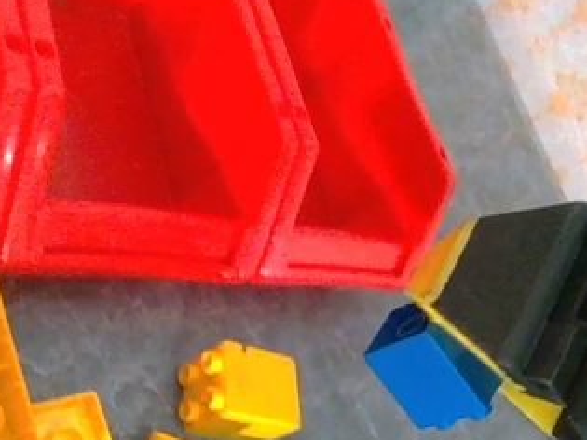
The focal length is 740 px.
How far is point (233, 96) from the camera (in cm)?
33.0
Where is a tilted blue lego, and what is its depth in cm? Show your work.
Pixel: (429, 368)
Edges: (376, 332), (478, 419)
Apparent size = √((478 - 376)² + (419 - 332)²) = 134 px
True size ≈ 4.9 cm
Depth = focal length · true size / apparent size = 740 · 4.9 / 134 = 27.1 cm
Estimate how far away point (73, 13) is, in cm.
37.2
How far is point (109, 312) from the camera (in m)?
0.31
